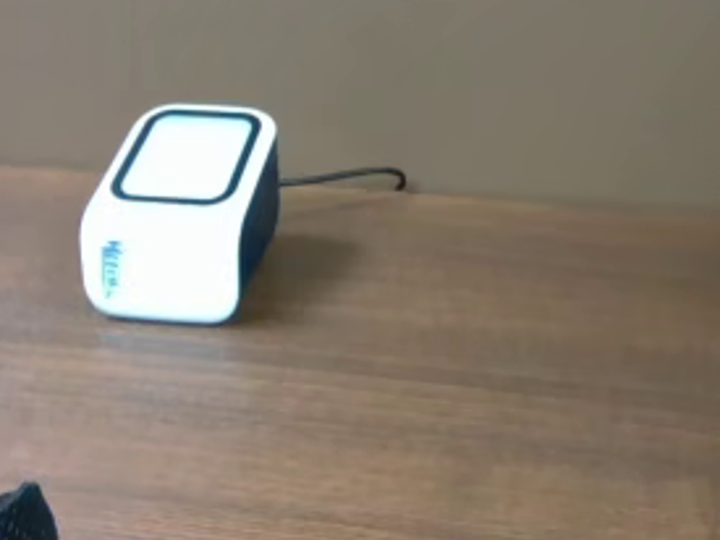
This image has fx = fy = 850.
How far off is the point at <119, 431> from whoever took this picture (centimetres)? ~40.7 centimetres
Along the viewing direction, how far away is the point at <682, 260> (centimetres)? ~52.5 centimetres
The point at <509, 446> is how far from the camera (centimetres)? ~38.2 centimetres
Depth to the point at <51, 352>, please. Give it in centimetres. ~46.6 centimetres
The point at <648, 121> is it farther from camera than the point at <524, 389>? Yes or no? yes
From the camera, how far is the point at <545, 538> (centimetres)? ~33.4 centimetres
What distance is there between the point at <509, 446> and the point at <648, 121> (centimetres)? ~29.9 centimetres
